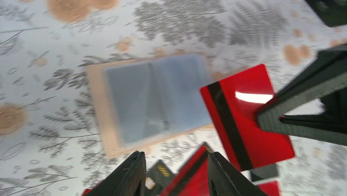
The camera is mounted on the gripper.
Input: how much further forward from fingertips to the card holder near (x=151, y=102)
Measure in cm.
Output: That'd be 12 cm.
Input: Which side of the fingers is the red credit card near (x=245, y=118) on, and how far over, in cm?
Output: Probably 6 cm right.
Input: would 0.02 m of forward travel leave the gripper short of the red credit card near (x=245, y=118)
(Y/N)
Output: Y
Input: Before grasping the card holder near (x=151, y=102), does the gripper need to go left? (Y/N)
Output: Y
